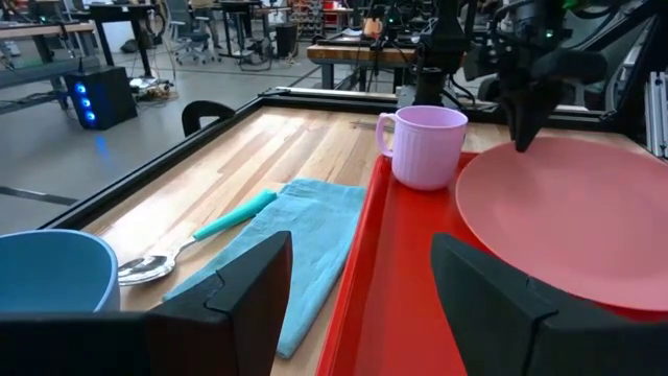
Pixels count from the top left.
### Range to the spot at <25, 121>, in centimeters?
324.2 centimeters

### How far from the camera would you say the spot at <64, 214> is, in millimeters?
365 millimeters

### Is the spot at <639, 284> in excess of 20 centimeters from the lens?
yes

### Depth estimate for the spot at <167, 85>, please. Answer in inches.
152.4 inches

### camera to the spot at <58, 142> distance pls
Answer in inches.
111.7 inches

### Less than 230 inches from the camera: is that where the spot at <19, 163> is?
yes

